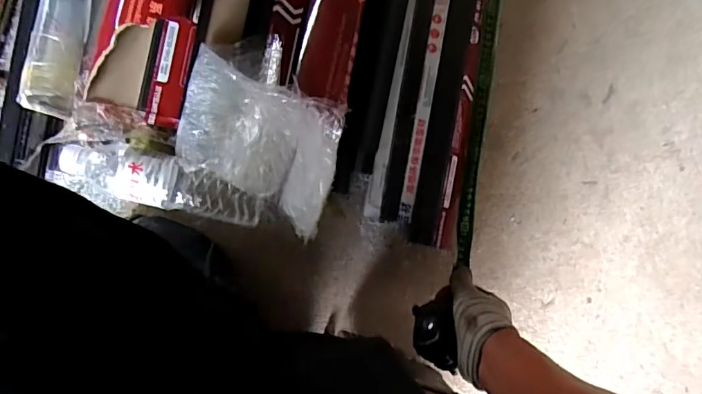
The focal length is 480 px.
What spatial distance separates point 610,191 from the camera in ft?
2.270

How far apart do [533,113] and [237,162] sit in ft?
1.359

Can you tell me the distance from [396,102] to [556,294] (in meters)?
0.348

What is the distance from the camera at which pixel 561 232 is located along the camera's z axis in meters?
0.676

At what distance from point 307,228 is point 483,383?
9.20 inches

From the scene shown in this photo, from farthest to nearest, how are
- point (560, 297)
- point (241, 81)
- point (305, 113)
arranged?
point (560, 297)
point (241, 81)
point (305, 113)

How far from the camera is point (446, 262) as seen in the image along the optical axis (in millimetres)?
633

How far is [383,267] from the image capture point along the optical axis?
0.631 metres

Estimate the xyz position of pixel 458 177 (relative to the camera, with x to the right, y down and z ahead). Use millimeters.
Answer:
(141, -26, 635)

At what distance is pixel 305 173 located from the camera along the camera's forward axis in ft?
1.638

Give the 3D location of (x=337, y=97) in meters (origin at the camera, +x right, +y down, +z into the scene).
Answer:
(-0.016, -0.114, 0.556)

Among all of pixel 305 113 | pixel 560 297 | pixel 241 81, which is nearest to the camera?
pixel 305 113

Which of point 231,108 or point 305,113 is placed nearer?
point 305,113

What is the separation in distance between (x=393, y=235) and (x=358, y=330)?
131mm

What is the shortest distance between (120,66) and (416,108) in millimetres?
353

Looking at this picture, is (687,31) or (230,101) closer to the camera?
(230,101)

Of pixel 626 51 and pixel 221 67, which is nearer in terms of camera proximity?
pixel 221 67

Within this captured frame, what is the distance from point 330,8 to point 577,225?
0.445 meters

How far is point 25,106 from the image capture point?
51.7 cm

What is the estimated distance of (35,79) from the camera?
1.645 feet

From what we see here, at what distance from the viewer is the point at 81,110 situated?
0.511 m

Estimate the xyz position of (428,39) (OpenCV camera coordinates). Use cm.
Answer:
(10.2, -20.8, 63.4)

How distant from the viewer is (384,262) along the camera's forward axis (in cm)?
63.1
